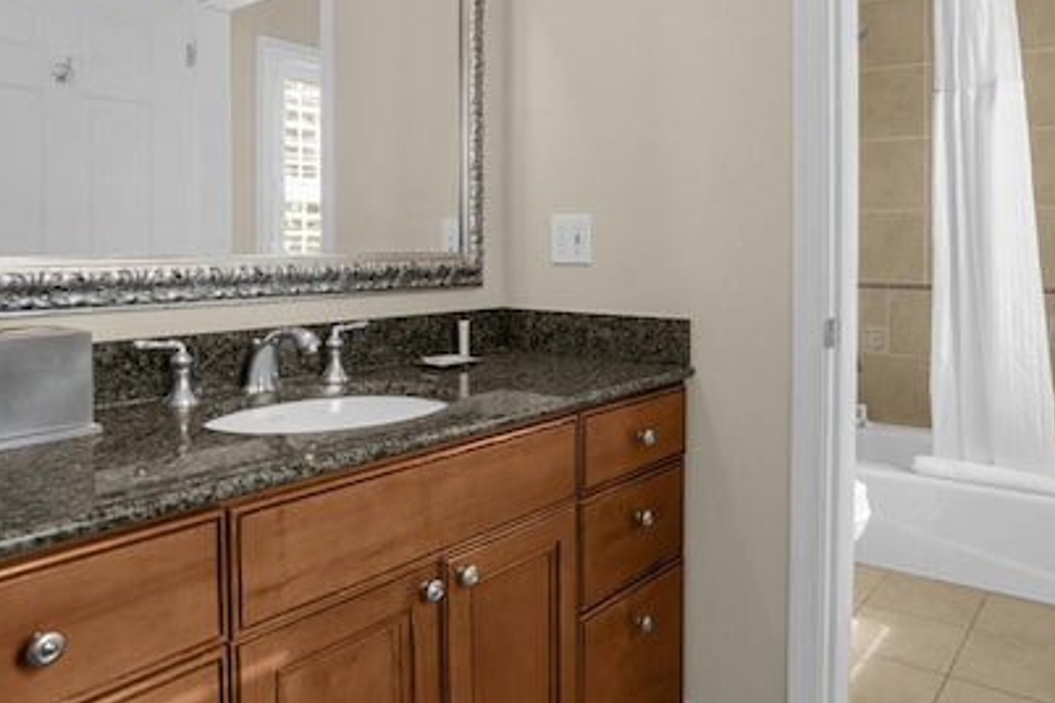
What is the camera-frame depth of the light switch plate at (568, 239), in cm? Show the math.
Opposite edges: (571, 212), (571, 265)
True size parallel to the image plane ≈ 12.7 cm
Apparent size = 265 - 212 = 53 px
Focal length ≈ 810 px
Depth = focal length × true size / apparent size = 810 × 12.7 / 53 = 194.1 cm
